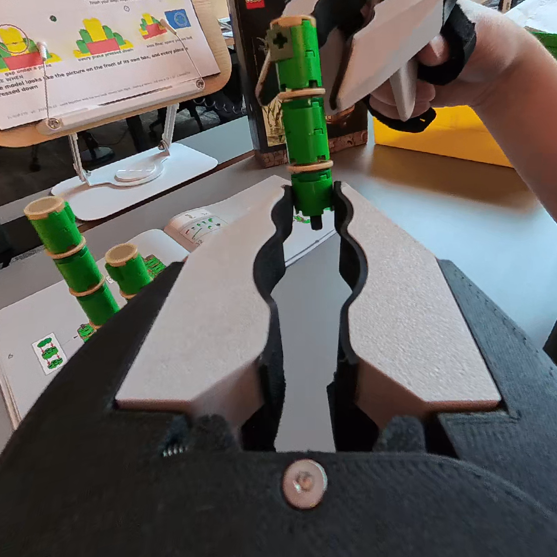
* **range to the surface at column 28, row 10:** 40.7 cm
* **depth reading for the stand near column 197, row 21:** 50.3 cm
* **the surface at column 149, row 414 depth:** 7.0 cm
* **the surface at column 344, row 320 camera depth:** 8.1 cm
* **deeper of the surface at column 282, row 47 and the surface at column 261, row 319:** The surface at column 282, row 47
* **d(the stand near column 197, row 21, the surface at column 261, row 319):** 57.6 cm
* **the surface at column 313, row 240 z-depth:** 44.2 cm
